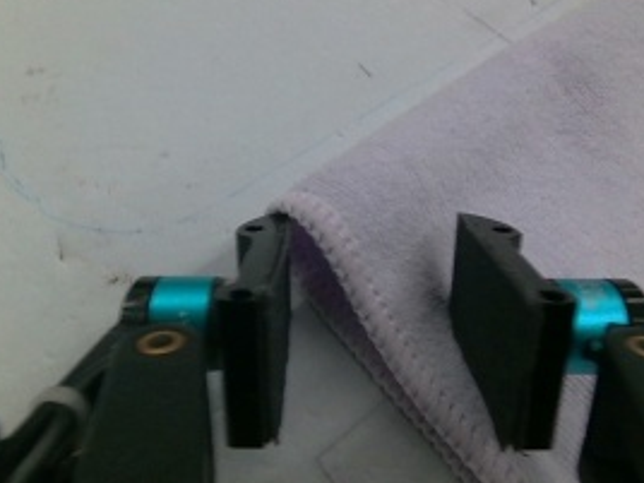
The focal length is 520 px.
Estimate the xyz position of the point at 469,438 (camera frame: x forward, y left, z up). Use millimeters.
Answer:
(82, -23, -31)

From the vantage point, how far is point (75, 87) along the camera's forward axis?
133 millimetres

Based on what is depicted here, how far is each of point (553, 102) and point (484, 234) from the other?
0.211 feet

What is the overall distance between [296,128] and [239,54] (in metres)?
0.030

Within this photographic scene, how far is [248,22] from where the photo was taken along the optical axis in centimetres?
14.9

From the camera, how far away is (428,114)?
0.125m

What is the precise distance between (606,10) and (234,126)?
123 mm

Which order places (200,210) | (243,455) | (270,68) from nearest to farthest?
(243,455) → (200,210) → (270,68)

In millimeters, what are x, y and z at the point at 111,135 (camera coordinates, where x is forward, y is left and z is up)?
(127, 51, 26)

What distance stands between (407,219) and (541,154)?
1.68 inches

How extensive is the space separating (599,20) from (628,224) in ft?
0.266

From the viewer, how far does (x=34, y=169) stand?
0.396ft

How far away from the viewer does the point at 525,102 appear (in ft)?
0.431

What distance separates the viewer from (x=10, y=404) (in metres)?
0.097

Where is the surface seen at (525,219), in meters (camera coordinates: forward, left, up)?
(0.110, -0.043, 0.005)

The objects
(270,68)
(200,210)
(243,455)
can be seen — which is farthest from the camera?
(270,68)

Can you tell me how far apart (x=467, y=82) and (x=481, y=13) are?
38mm

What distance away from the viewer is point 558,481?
8.3 cm

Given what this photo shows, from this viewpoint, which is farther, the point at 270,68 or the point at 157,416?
the point at 270,68

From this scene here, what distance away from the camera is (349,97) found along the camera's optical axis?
13.9 cm

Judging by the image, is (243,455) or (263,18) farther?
(263,18)

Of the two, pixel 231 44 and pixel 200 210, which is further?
pixel 231 44

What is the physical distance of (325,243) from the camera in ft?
0.300
